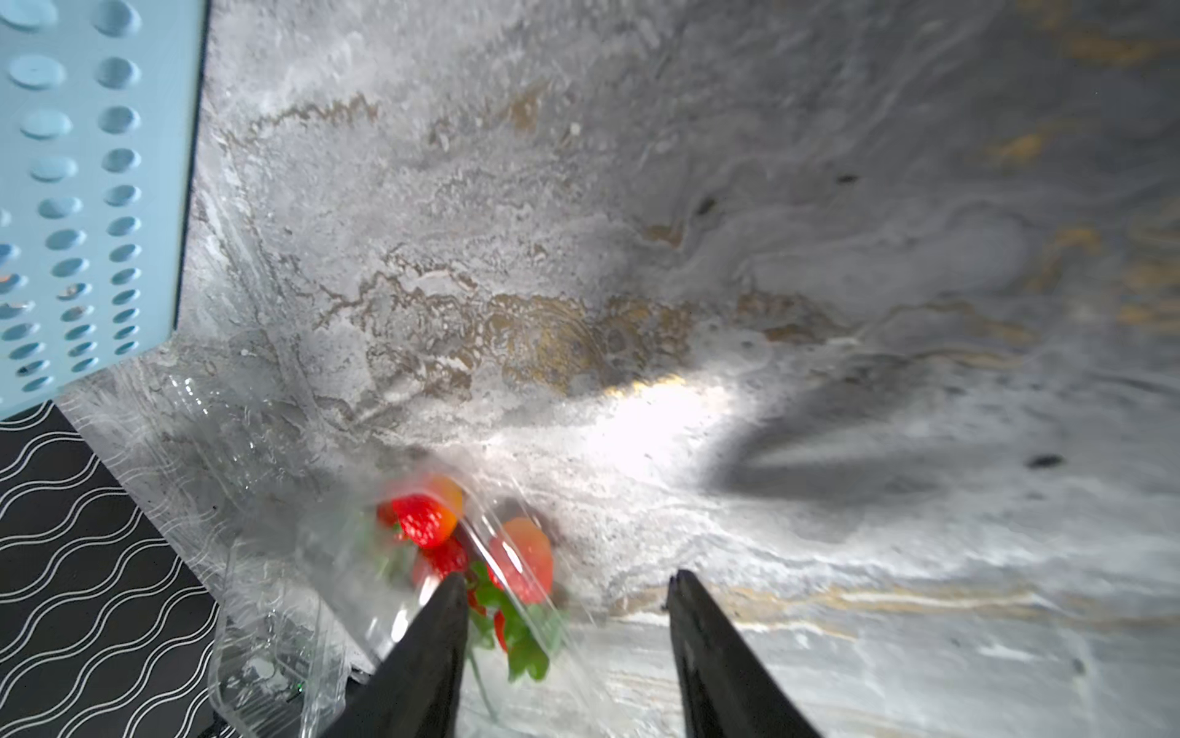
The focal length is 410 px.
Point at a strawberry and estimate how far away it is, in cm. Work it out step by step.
Position in the image: (522, 536)
Edges: (506, 523), (546, 595)
Apparent span = sqrt((546 - 506)**2 + (595 - 523)**2) = 82 px
Physical span ~ 3.3 cm
Depth = focal length * physical span / apparent span = 410 * 3.3 / 82 = 16.5 cm
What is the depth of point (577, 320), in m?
0.11
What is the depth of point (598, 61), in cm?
8.2
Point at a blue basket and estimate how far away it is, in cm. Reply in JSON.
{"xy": [100, 85], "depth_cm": 11.4}
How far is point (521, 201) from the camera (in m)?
0.10
